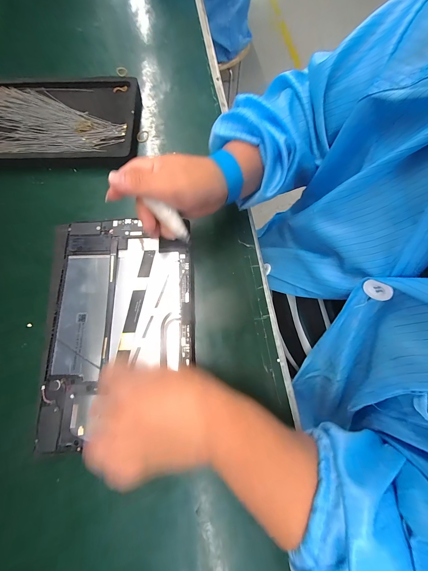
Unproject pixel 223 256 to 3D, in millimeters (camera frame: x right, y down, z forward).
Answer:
(12, -42, 318)

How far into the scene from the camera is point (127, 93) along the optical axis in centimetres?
34.3

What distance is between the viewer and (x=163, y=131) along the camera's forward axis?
1.151 ft

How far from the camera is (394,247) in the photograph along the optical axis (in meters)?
0.190

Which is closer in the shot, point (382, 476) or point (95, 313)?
point (382, 476)

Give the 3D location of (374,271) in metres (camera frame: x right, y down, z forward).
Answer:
(0.129, -0.014, 0.204)

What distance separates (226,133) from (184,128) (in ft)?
0.561

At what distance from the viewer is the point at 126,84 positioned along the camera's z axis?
13.40 inches

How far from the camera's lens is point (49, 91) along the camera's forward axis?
34.0 centimetres

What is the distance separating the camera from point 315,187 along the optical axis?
0.881 feet

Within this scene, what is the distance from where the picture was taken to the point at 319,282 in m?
0.258

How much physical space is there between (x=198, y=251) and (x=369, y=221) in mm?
191

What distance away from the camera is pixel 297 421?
0.887 feet

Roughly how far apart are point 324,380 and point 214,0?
0.960 meters

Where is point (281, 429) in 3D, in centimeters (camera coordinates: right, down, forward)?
(5.3, 11.3, 21.0)

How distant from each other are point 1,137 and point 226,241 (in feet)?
1.219

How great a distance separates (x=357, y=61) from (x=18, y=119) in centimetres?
44.7

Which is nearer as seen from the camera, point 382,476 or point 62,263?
point 382,476

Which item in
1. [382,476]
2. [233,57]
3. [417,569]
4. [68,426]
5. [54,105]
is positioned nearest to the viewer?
[417,569]

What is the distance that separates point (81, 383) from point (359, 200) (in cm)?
31.4

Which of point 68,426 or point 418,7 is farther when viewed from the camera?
point 68,426

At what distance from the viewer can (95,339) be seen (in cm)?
25.9

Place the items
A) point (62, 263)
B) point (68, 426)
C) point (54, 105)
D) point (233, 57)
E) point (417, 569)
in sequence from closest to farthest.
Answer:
point (417, 569) → point (68, 426) → point (62, 263) → point (54, 105) → point (233, 57)
